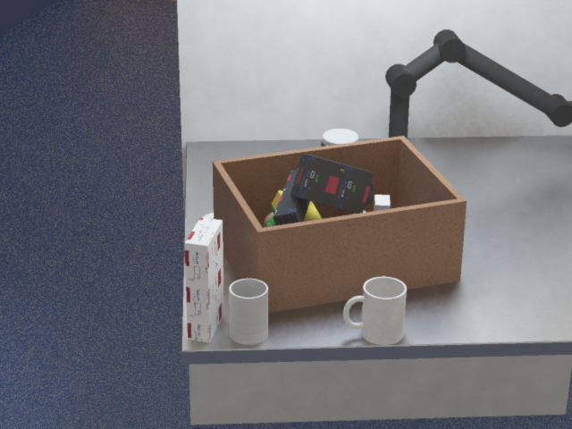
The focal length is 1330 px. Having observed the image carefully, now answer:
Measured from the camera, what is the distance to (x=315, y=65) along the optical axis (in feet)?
9.798

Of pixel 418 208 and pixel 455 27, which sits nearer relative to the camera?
pixel 418 208

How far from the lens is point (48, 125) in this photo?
5088mm

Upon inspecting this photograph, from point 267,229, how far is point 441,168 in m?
0.729

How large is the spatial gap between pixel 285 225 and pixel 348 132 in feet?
1.573

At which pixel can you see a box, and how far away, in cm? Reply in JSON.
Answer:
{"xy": [332, 183], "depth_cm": 243.2}

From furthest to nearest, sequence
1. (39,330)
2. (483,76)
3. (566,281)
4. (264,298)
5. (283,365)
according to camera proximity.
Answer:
1. (39,330)
2. (283,365)
3. (483,76)
4. (566,281)
5. (264,298)

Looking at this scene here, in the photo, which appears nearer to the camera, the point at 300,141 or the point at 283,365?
the point at 300,141

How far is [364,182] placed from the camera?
244.4 centimetres

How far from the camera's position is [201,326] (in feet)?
7.568

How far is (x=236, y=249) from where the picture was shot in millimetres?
2488

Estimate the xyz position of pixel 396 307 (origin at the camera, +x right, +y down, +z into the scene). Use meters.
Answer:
(0.190, 0.161, 2.288)

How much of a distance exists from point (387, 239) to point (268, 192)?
319 mm

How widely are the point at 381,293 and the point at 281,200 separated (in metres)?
0.274

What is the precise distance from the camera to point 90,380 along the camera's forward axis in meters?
3.604

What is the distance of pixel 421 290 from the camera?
247.9 cm

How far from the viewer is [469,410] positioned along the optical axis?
11.354 feet

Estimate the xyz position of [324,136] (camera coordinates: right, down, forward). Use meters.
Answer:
(0.080, -0.162, 2.747)
